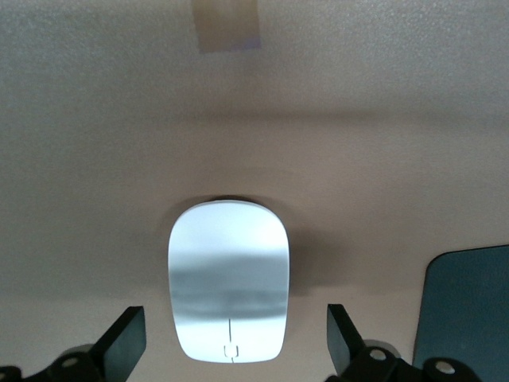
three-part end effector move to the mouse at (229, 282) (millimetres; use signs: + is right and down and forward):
(-4, -17, -5)
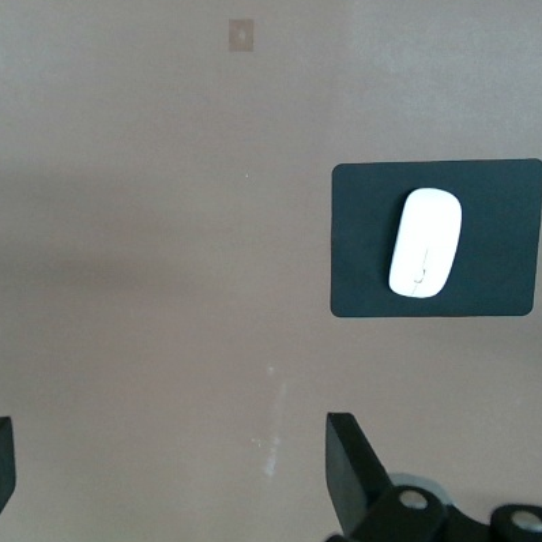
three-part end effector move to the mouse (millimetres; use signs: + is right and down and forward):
(223, -14, 353)
